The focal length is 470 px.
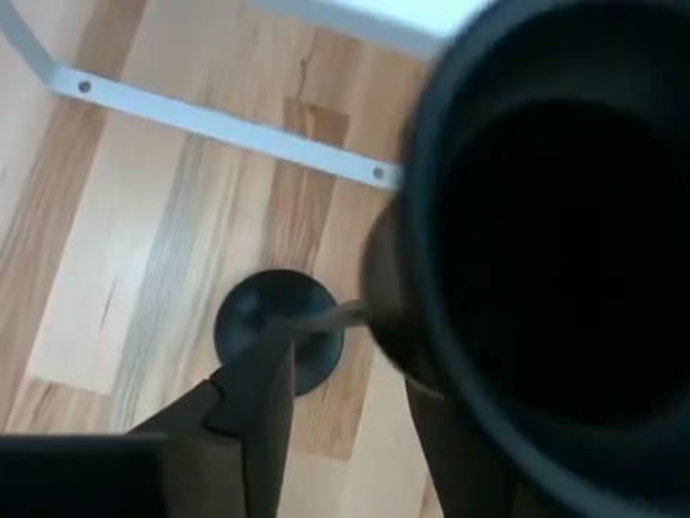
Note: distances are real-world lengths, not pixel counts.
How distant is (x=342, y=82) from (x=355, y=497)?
0.248 m

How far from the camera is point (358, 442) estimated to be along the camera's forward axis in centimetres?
26.1

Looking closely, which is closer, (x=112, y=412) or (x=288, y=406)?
(x=288, y=406)

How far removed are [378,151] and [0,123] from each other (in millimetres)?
223

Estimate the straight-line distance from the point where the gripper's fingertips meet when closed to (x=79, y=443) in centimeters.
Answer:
8.0

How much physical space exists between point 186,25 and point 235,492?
0.993ft

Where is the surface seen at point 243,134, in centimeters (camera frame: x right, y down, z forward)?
(-6.2, -7.5, 27.8)

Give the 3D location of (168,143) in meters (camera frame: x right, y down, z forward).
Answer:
(-0.105, -0.069, 0.269)

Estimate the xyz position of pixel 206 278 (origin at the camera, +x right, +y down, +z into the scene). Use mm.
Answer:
(-79, 11, 260)

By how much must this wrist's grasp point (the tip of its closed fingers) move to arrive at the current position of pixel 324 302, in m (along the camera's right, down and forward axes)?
(-0.014, 0.004, 0.151)

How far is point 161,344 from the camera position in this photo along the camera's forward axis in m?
0.248

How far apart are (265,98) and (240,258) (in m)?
0.102

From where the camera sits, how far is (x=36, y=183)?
0.249 metres

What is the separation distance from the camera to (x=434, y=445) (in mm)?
87

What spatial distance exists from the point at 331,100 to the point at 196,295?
5.82 inches

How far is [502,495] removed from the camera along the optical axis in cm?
6.4

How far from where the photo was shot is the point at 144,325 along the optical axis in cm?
24.8

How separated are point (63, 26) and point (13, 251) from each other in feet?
0.458

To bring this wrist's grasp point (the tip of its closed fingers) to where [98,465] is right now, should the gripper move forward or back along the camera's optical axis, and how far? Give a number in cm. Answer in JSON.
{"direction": "back", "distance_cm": 7.6}

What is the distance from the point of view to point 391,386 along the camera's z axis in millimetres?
271

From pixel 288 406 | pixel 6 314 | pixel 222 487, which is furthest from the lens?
pixel 6 314

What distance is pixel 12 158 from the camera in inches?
9.79

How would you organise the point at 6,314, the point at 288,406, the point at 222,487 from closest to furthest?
the point at 222,487 → the point at 288,406 → the point at 6,314

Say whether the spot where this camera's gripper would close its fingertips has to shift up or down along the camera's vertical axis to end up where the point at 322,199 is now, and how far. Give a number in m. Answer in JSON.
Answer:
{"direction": "up", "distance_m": 0.057}

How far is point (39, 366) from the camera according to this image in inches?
9.18

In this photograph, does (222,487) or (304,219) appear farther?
(304,219)

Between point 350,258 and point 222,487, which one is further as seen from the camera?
point 350,258
